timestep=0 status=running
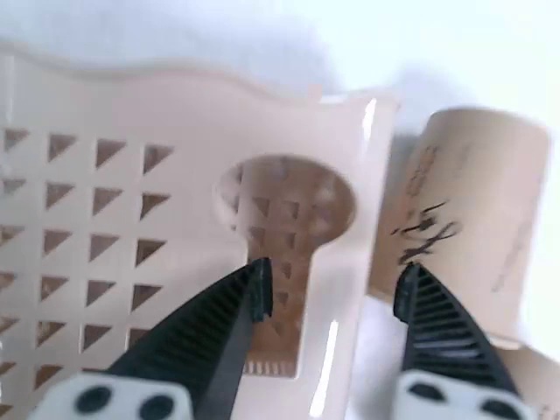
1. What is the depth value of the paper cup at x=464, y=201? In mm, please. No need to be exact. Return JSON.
{"answer_mm": 156}
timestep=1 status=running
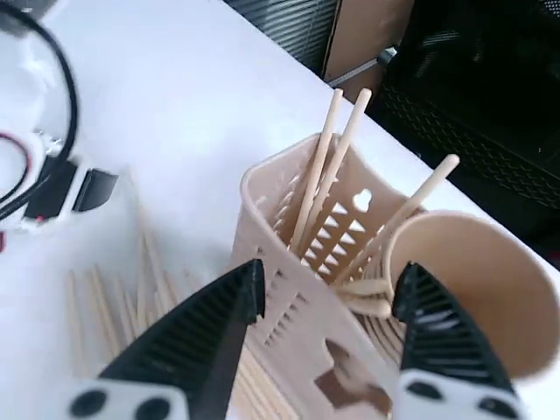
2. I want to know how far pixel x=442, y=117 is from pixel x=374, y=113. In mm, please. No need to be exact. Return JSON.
{"answer_mm": 156}
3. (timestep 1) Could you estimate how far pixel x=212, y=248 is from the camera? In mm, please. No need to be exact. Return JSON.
{"answer_mm": 335}
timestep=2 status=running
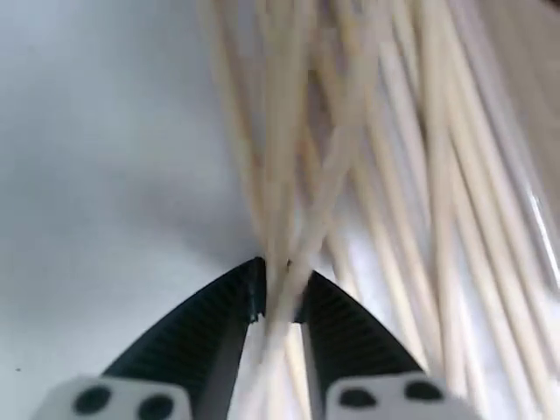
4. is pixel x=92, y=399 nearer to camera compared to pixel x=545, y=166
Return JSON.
{"answer": true}
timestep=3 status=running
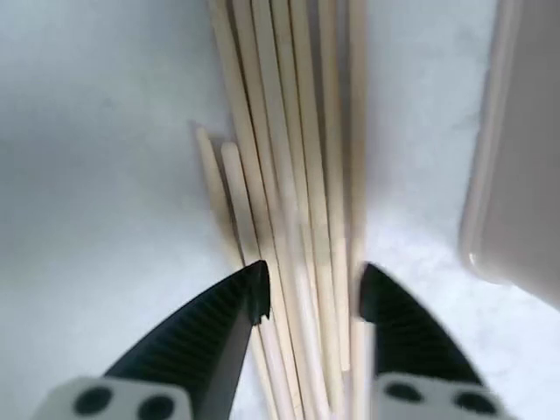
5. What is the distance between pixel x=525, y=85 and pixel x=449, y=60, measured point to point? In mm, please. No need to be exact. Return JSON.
{"answer_mm": 26}
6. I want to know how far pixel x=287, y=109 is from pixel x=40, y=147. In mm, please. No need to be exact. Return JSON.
{"answer_mm": 80}
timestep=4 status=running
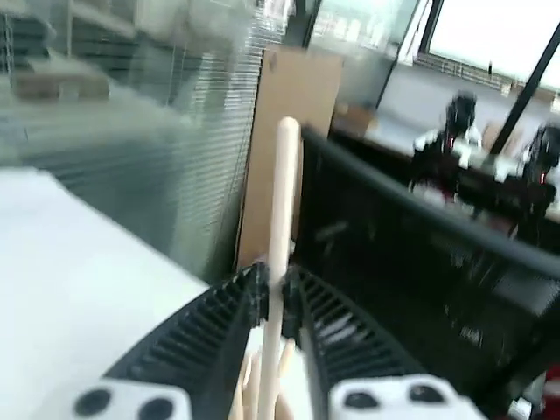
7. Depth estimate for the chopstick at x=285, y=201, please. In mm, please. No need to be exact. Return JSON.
{"answer_mm": 126}
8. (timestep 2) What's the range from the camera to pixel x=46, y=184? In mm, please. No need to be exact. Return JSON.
{"answer_mm": 115}
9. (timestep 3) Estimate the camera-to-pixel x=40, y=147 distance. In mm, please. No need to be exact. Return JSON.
{"answer_mm": 126}
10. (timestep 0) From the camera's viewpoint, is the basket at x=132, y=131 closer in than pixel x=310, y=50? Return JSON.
{"answer": true}
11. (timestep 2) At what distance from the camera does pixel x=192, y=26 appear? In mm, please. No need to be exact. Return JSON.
{"answer_mm": 107}
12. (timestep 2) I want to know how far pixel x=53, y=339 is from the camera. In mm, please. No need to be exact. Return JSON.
{"answer_mm": 126}
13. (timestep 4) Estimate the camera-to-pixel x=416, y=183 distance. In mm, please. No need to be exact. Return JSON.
{"answer_mm": 1264}
